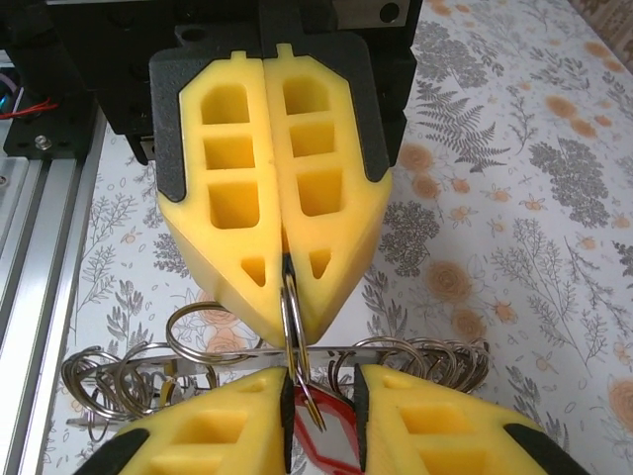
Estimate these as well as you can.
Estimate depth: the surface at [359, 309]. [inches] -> 12.6 inches.
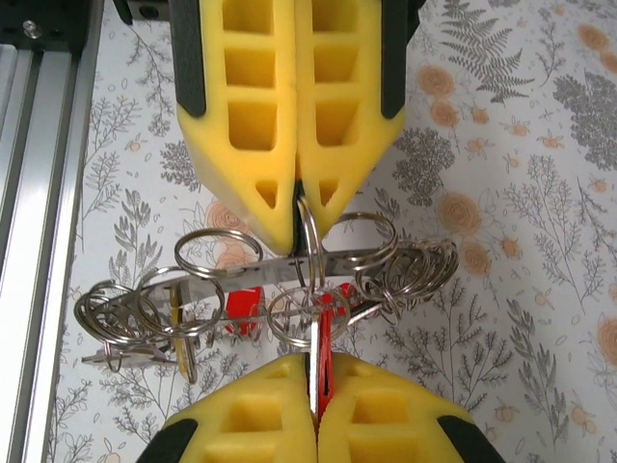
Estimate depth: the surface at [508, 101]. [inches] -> 15.4 inches.
